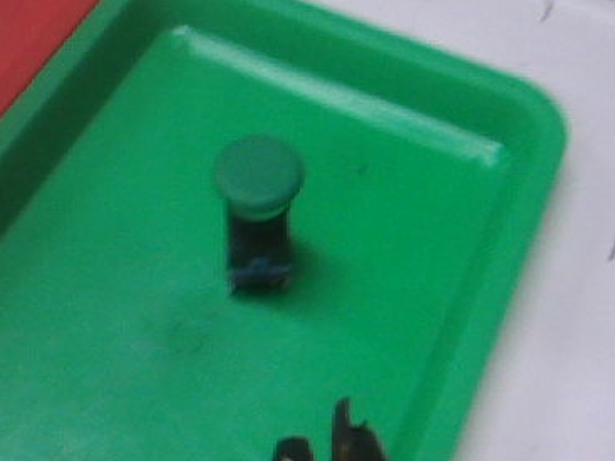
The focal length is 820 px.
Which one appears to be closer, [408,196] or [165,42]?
[408,196]

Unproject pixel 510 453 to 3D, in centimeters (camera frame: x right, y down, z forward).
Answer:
(8.9, 9.8, 35.9)

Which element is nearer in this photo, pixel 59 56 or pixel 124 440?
pixel 124 440

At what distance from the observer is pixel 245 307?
0.391 meters

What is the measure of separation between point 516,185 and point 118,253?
0.658ft

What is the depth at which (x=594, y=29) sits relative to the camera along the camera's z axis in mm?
509

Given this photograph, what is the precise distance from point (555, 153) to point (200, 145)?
0.604 feet

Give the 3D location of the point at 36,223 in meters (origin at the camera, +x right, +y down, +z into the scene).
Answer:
(-0.134, -0.003, 0.410)

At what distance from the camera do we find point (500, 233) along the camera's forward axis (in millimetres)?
393

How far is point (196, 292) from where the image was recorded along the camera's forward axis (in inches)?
15.51

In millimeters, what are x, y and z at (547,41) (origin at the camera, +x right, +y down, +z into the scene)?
(143, -113, 502)

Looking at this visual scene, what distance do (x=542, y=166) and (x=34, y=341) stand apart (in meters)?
0.258

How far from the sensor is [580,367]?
0.385 m

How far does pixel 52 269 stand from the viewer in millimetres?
396

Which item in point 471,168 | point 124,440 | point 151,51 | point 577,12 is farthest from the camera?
point 577,12

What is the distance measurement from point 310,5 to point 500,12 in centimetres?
12.7

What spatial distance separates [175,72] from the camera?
0.470 meters

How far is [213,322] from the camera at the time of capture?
38.6cm

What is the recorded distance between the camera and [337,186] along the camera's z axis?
1.422ft

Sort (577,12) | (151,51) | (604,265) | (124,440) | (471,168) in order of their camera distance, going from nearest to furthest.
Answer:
(124,440), (604,265), (471,168), (151,51), (577,12)

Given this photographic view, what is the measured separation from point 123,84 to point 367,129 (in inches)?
5.42

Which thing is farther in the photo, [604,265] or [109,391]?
[604,265]

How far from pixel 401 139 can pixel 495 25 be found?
0.361 feet
